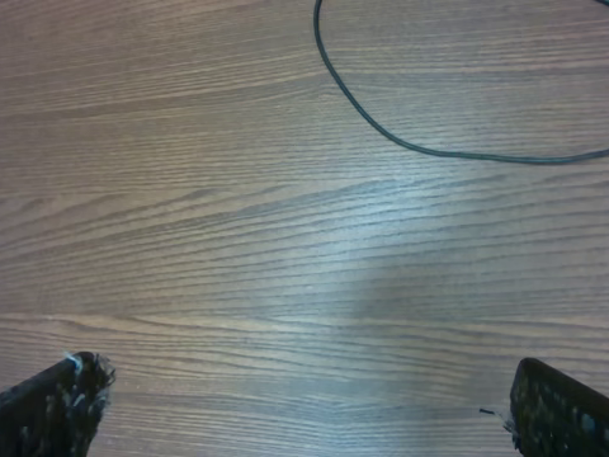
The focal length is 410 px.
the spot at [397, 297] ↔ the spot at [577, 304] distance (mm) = 142
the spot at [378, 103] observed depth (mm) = 364
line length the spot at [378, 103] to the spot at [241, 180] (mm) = 143
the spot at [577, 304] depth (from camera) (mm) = 322
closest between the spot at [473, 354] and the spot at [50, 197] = spot at [473, 354]
